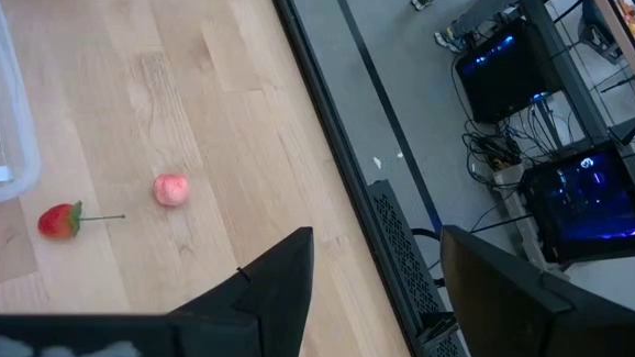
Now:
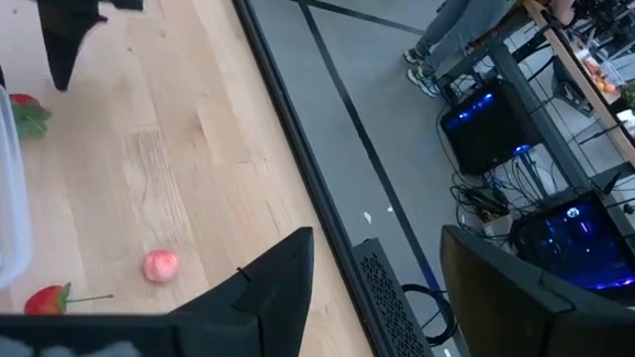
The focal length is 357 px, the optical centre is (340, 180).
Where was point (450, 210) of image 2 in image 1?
[461, 158]
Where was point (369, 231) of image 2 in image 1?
[379, 174]
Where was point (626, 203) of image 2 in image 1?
out of view
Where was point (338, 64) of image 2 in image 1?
[351, 0]
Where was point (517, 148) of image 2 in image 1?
[535, 96]
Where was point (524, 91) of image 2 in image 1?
[548, 34]
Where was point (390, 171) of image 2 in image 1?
[402, 117]
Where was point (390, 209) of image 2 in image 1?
[400, 154]
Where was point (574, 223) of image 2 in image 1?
[586, 174]
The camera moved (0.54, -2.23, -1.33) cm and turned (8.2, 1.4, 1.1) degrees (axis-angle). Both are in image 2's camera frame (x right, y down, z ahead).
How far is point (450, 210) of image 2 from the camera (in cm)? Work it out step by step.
In image 1: (461, 158)
Lens distortion: small
Without the rotation = (461, 158) rotated by (-8.2, -1.4, -1.1) degrees = (452, 207)
Shift in y = 207 - 210 = -3 px, too small to triangulate
Depth ≈ 213.8 cm
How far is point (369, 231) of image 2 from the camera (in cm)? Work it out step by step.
In image 1: (379, 174)
Lens distortion: small
Without the rotation = (379, 174) rotated by (-8.2, -1.4, -1.1) degrees = (371, 225)
Shift in y = 225 - 231 = -6 px, too small to triangulate
Depth ≈ 167.7 cm
